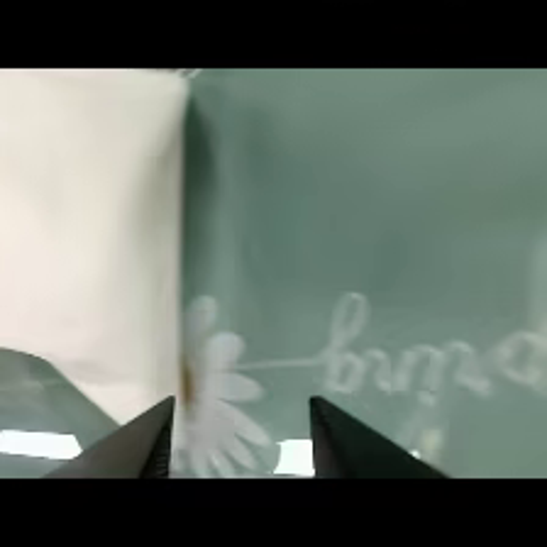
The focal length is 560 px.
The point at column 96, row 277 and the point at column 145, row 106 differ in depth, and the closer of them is the point at column 145, row 106.
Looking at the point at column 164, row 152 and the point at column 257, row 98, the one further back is the point at column 164, row 152.
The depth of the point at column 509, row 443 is 18.0 centimetres.
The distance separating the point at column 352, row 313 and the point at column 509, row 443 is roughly 6.5 centimetres.
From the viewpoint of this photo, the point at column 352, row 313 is 20.4 centimetres away.
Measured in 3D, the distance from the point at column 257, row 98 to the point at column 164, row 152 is 5.1 centimetres.
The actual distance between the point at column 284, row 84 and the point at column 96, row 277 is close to 14.4 centimetres.
